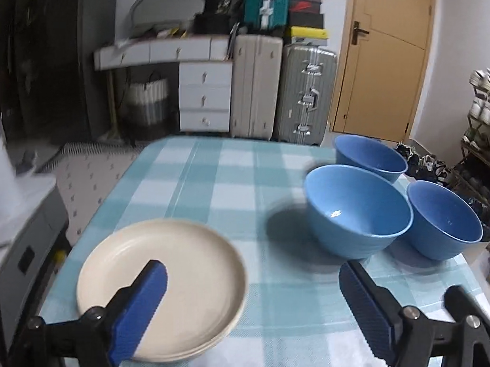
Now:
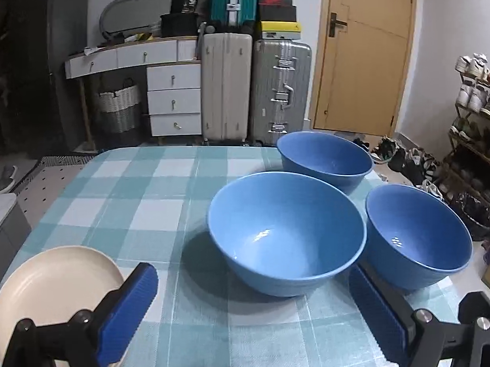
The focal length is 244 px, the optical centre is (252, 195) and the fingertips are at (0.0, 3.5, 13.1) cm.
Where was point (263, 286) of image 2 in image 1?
[347, 247]
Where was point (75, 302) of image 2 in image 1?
[183, 267]
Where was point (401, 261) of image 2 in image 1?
[436, 234]
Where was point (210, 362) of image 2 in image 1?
[305, 310]
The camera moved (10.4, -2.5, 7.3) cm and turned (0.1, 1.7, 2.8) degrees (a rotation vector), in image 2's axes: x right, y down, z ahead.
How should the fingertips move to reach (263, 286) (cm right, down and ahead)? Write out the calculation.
In image 1: (347, 247)
Lens distortion: too large to triangulate
Depth by eye ≈ 21.0 cm
Right of the camera ≈ 0.9 cm
Down from the camera ≈ 8.2 cm
Offset = (right, down, depth) - fingertips = (0.9, 8.2, 21.0) - (0.0, 3.5, 13.1) = (0.9, 4.7, 7.9) cm
Between the fingers? no
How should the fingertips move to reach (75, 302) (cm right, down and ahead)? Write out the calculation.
In image 1: (183, 267)
Lens distortion: too large to triangulate
Depth by eye ≈ 20.5 cm
Right of the camera ≈ -20.5 cm
Down from the camera ≈ 12.4 cm
Offset = (right, down, depth) - fingertips = (-20.5, 12.4, 20.5) - (0.0, 3.5, 13.1) = (-20.5, 8.9, 7.4) cm
Between the fingers? no
